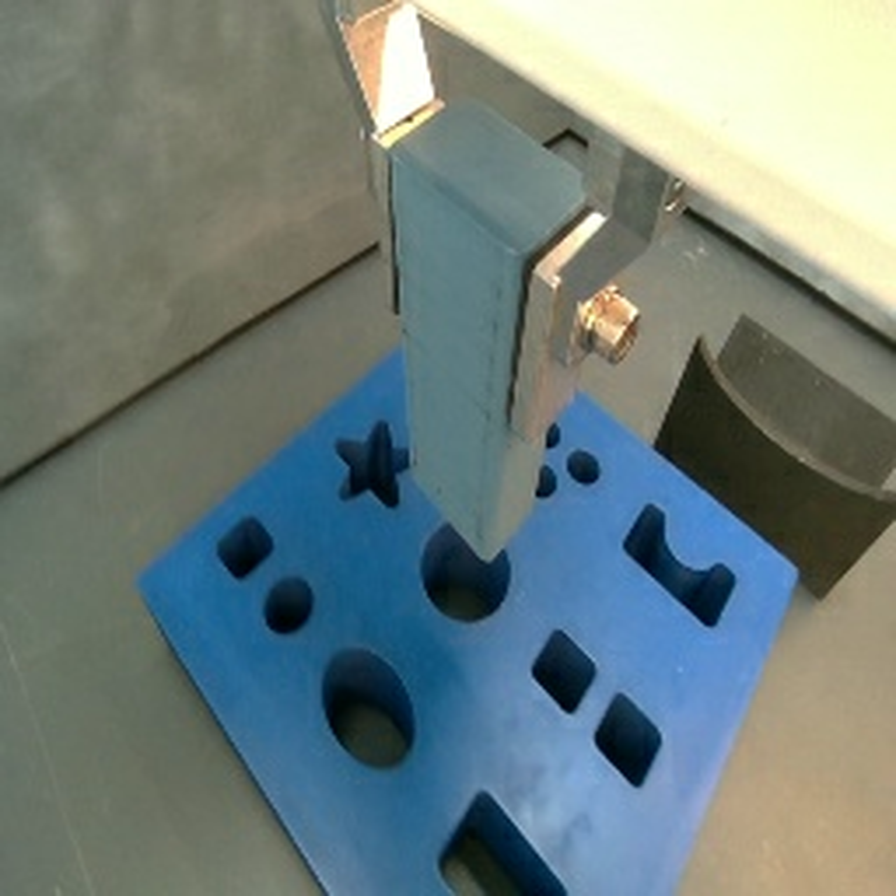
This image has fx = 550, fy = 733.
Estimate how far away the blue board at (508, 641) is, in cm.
24.0
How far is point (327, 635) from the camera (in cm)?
24.1
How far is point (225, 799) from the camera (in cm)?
25.0
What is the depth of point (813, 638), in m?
0.311
